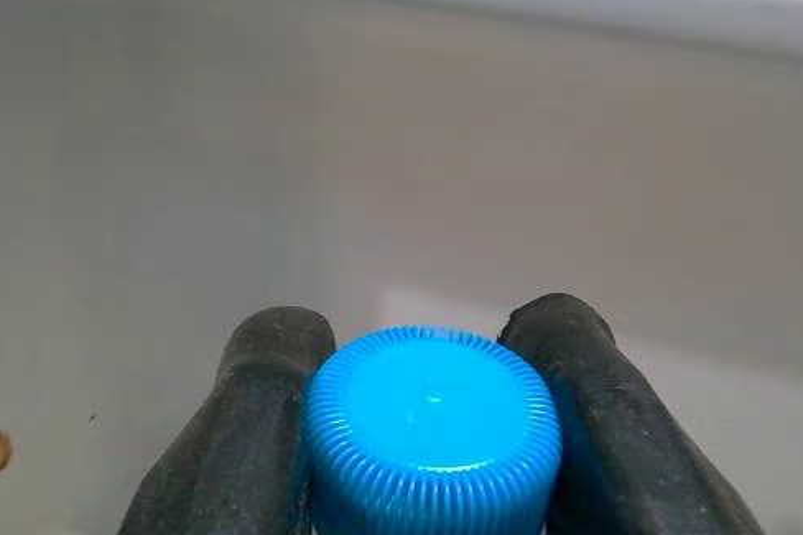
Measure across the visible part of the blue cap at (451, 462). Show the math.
True size ≈ 2.6 cm
Endpoints: (311, 462), (558, 462)
Apparent size = 558 − 311 = 247 px
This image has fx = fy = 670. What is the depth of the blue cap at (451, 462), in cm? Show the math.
Distance from the camera = focal length × true size ÷ apparent size = 670 × 2.6 ÷ 247 = 7.1 cm
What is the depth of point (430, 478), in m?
0.066
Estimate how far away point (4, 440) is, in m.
0.216
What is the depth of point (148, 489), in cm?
6.2
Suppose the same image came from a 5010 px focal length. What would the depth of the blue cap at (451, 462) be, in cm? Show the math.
Distance from the camera = focal length × true size ÷ apparent size = 5010 × 2.6 ÷ 247 = 52.7 cm
